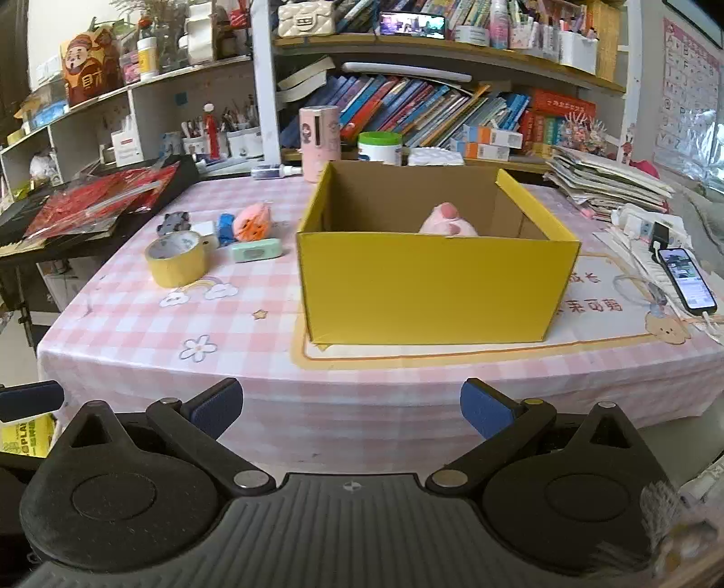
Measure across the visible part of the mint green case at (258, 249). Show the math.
Physical size ≈ 7.1 cm
Endpoints: (231, 254), (282, 246)
Size in pixels = √((282 − 231)² + (254 − 246)²) = 52 px
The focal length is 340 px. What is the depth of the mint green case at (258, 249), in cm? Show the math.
Distance from the camera = focal length × physical size ÷ size in pixels = 340 × 7.1 ÷ 52 = 46.4 cm
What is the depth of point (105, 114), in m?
0.89
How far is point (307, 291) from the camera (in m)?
0.29
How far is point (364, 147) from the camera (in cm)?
65.8
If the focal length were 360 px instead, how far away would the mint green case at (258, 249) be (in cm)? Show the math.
Distance from the camera = focal length × physical size ÷ size in pixels = 360 × 7.1 ÷ 52 = 49.2 cm
